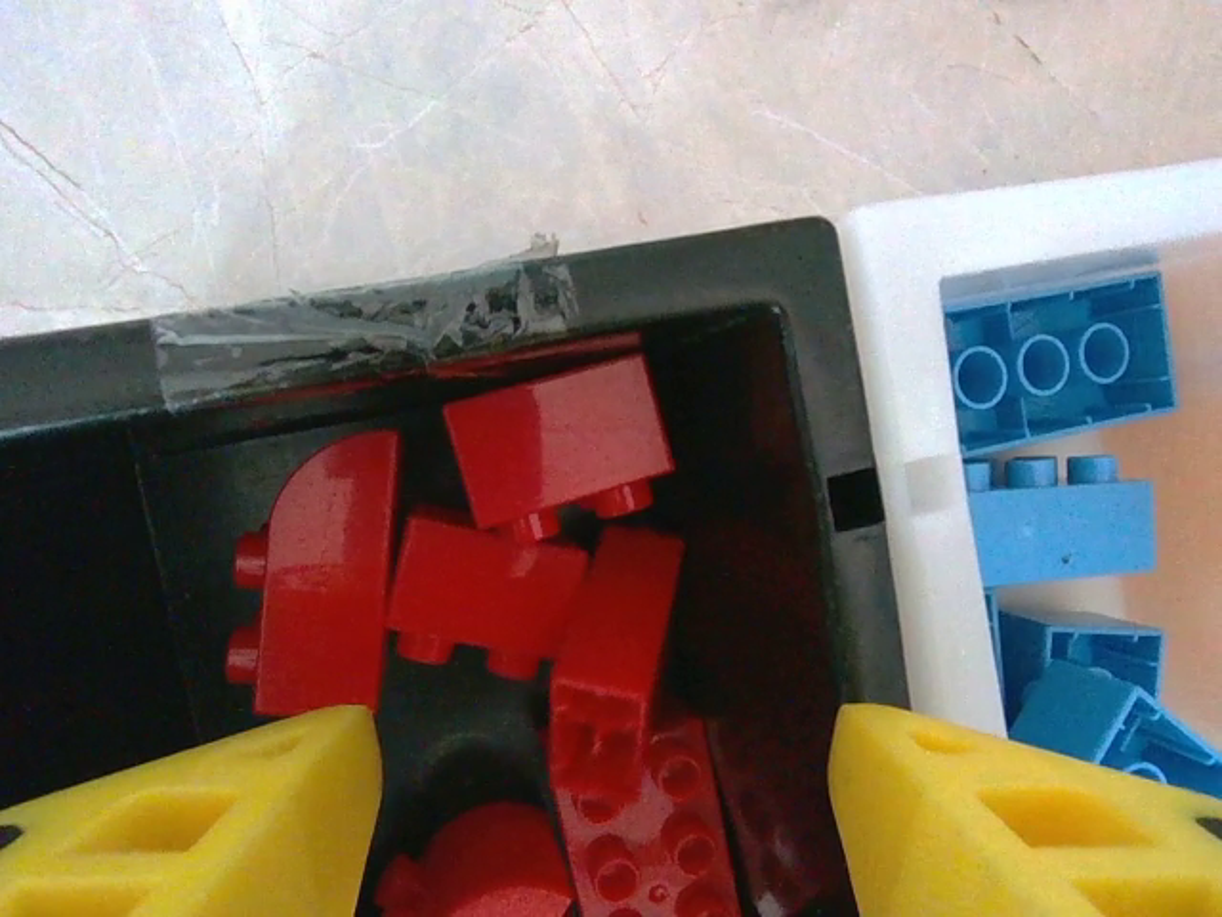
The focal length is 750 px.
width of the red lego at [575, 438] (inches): 0.7
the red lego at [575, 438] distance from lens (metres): 0.112
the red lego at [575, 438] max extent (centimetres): 3.1
